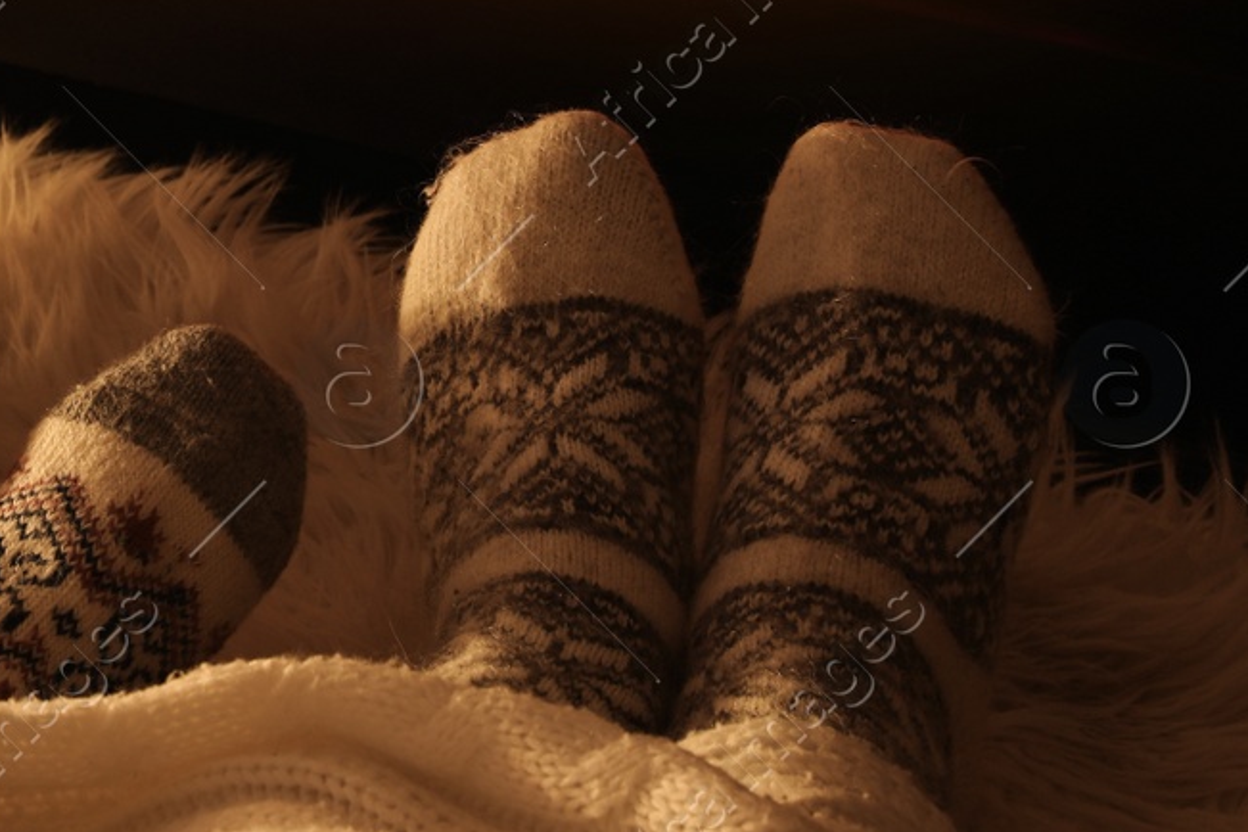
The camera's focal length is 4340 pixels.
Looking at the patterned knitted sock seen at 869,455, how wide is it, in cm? approx. 11 cm
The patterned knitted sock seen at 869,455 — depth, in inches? approx. 59 in
